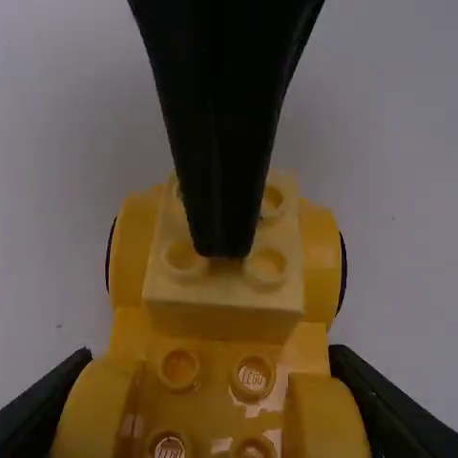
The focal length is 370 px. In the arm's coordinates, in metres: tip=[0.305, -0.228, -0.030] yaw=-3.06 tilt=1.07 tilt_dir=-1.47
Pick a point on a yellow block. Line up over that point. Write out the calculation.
Yellow block: pixel (211, 416)
Where the gripper would land: (211, 367)
Error right in the picture ≈ 0.000 m
Error up in the picture ≈ -0.013 m
Picture right, in the arm's axes = (cos(yaw), sin(yaw)) = (cos(-3.06), sin(-3.06)) = (-0.997, -0.082)
Picture up, in the arm's axes = (-sin(yaw), cos(yaw)) = (0.082, -0.997)
Move = error right * picture right + error up * picture up = 0.000 * (-0.997, -0.082) + (-0.013) * (0.082, -0.997) = (-0.001, 0.013) m
Goal = tip + move = (0.305, -0.228) + (-0.001, 0.013) = (0.304, -0.215) m
Distance to move = sqrt((-0.001)^2 + 0.013^2) = 0.013 m
Already lined up (within 0.02 m)? 0.013 < 0.02, so yes
